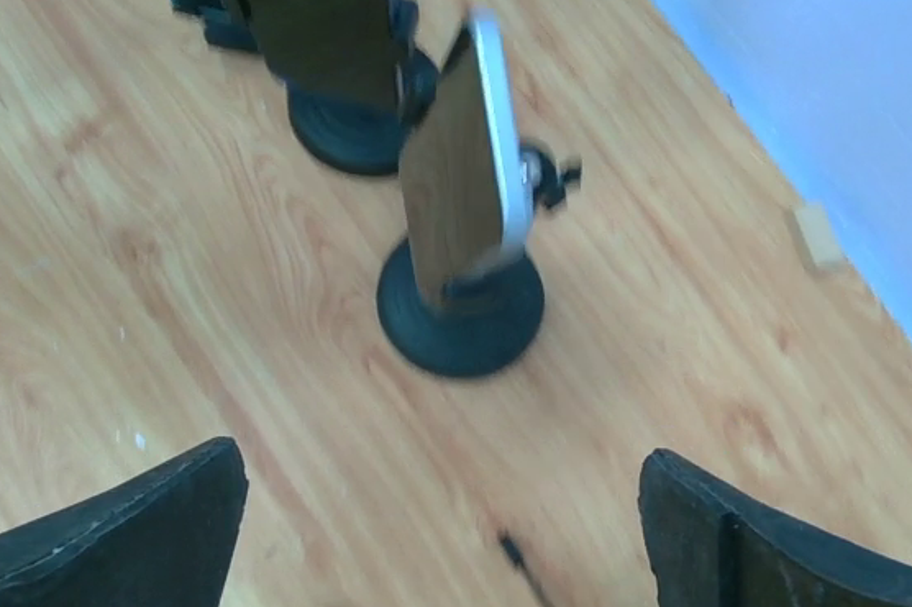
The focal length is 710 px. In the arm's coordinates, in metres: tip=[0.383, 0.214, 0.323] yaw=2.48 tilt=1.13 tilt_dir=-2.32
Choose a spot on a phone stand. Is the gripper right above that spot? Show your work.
Phone stand: at (466, 338)
Spot straight below the gripper: (371, 516)
Error right in the image ~ 0.057 m
Error up in the image ~ 0.113 m
Image right, in the arm's axes = (cos(yaw), sin(yaw)) = (cos(2.48), sin(2.48)) = (-0.789, 0.614)
Image up, in the arm's axes = (-sin(yaw), cos(yaw)) = (-0.614, -0.789)
Move = error right * image right + error up * image up = 0.057 * (-0.789, 0.614) + 0.113 * (-0.614, -0.789) = (-0.114, -0.054) m
Target = tip + move = (0.383, 0.214) + (-0.114, -0.054) = (0.269, 0.160) m
Length of the move = sqrt((-0.114)**2 + (-0.054)**2) = 0.126 m
Lined up (within 0.02 m)? 0.126 >= 0.02, so no
